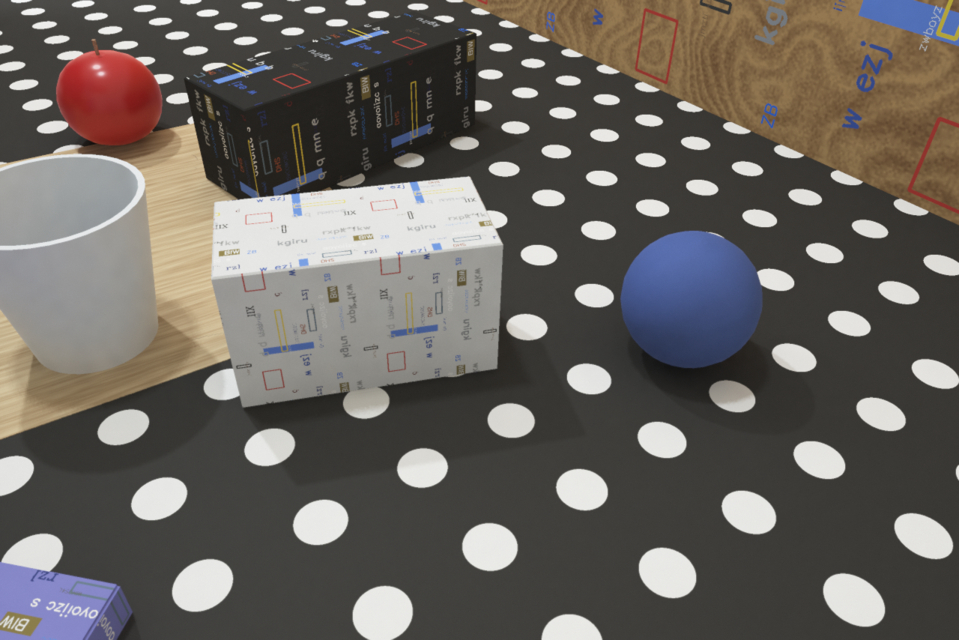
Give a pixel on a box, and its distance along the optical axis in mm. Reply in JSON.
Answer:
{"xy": [357, 288], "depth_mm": 331}

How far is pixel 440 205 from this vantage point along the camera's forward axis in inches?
14.10

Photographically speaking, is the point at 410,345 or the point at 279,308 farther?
the point at 410,345

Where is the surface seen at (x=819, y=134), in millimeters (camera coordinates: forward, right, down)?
(557, 246, -135)

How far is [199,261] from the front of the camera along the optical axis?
44.9 cm

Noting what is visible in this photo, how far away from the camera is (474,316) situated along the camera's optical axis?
35.7cm

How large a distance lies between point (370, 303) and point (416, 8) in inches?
22.97

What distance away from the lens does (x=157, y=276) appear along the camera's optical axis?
436 millimetres

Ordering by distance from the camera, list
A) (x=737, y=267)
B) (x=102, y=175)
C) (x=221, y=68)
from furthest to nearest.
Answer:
(x=221, y=68)
(x=102, y=175)
(x=737, y=267)

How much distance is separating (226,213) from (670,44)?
435 mm

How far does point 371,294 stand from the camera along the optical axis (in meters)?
0.335

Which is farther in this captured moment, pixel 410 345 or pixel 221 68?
pixel 221 68

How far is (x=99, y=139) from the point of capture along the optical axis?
21.12 inches

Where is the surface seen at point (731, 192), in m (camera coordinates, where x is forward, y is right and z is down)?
(0.526, 0.173, -0.087)

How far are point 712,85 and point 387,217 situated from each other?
38.0 centimetres

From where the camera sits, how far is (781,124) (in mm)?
579

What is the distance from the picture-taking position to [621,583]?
29.1cm

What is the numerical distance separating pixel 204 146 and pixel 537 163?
8.95 inches
